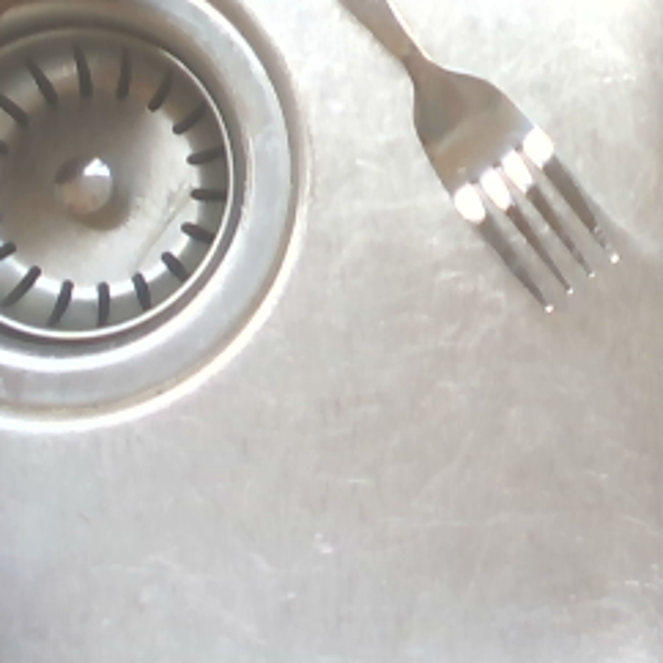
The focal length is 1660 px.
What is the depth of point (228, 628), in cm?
40.0
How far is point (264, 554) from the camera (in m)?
0.401
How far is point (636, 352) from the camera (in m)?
0.403
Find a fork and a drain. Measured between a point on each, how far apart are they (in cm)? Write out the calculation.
Fork: pixel (499, 168), depth ≈ 40.6 cm
Drain: pixel (80, 195), depth ≈ 41.4 cm
Gap across the image ≈ 10.4 cm
Depth gap = 41.4 - 40.6 = 0.8 cm
Straight-line distance = √(gap across the image² + depth gap²) = √(10.4² + 0.8²) = 10.4 cm
